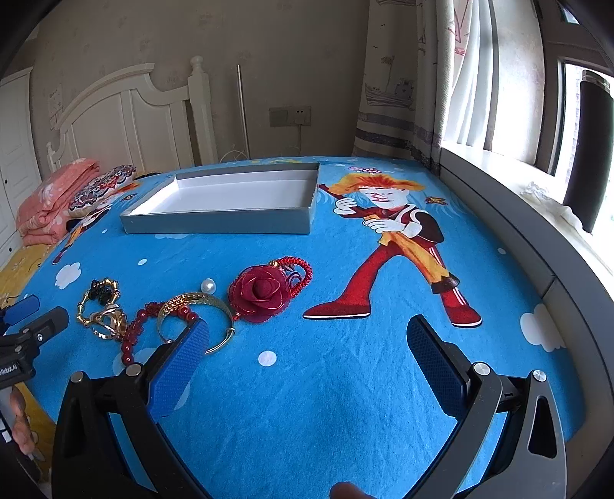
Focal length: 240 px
point (332, 107) z distance from camera = 86 cm
camera depth of point (151, 364) = 7 cm
point (279, 148) observed depth = 98 cm
point (471, 152)–point (151, 364) distance = 56 cm
point (477, 143) depth value = 44 cm
point (279, 148) to point (332, 107) dist = 30 cm
